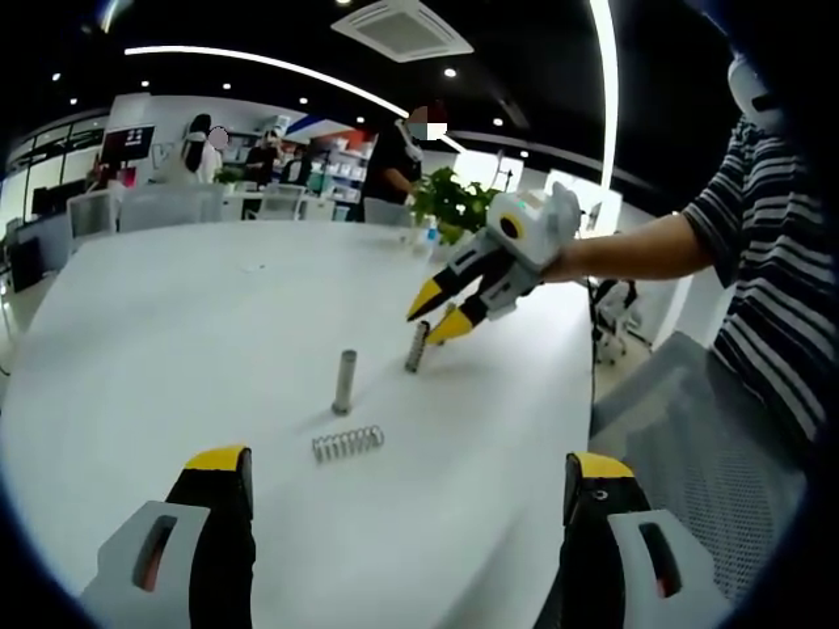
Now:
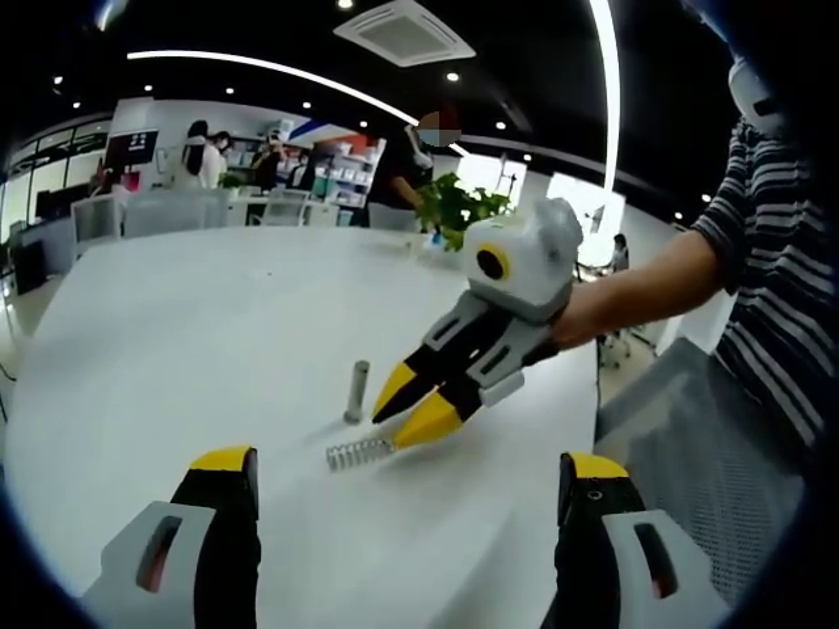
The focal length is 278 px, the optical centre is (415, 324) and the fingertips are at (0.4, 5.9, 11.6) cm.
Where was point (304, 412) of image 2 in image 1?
[293, 402]
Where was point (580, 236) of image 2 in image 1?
[578, 220]
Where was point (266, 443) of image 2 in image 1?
[259, 435]
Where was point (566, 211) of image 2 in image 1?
[570, 195]
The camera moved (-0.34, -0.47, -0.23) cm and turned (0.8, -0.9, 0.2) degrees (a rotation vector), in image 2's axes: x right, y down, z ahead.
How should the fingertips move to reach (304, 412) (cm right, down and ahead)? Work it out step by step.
Same point in image 1: (293, 402)
Lens distortion: small
Without the rotation = (293, 402) rotated by (-0.8, 0.9, -0.2) degrees = (298, 406)
Disparity in x = 298 - 304 = -6 px, too small to triangulate
Estimated depth ≈ 21.6 cm
Right of the camera ≈ -9.4 cm
Down from the camera ≈ 7.5 cm
From the fingertips = (right, down, depth) - fingertips = (-9.4, 7.5, 21.6) - (0.4, 5.9, 11.6) = (-9.8, 1.6, 10.0) cm
Between the fingers? no
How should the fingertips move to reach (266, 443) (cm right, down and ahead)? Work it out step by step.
Same point in image 1: (259, 435)
Lens distortion: too large to triangulate
Estimated depth ≈ 17.3 cm
Right of the camera ≈ -11.1 cm
Down from the camera ≈ 8.9 cm
From the fingertips = (right, down, depth) - fingertips = (-11.1, 8.9, 17.3) - (0.4, 5.9, 11.6) = (-11.5, 3.0, 5.7) cm
Between the fingers? no
